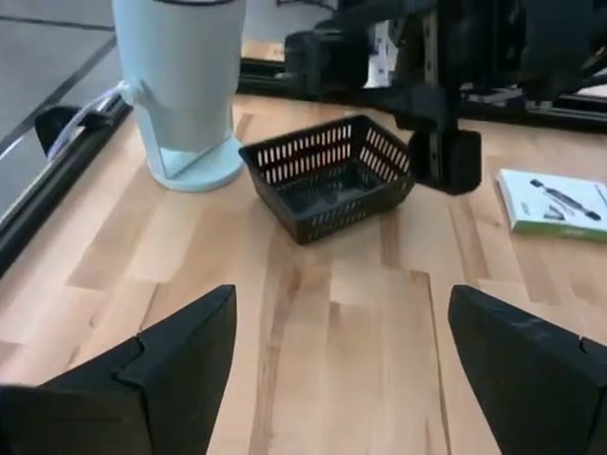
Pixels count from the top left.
Depth check: is the surface at (x=199, y=336) in front of the surface at (x=292, y=120) from the camera's point of view? Yes or no?

yes

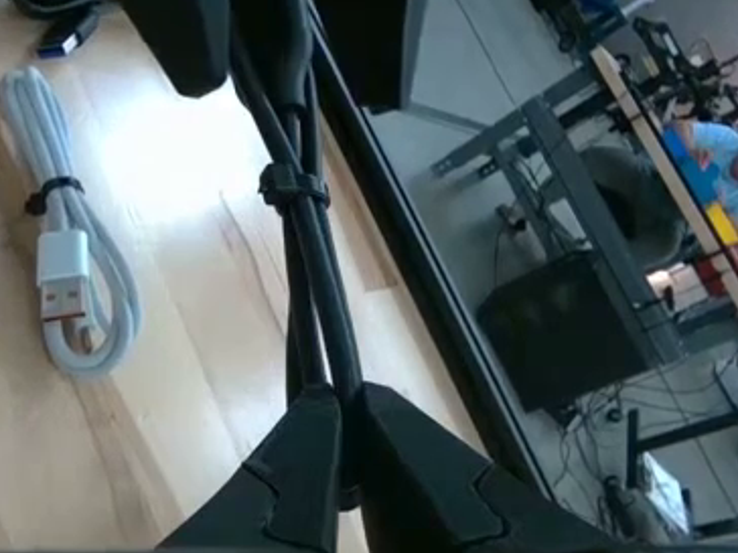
Depth check: is the surface at (x=655, y=442) in front of the surface at (x=605, y=286) from the camera's point of view? Yes or no?

no

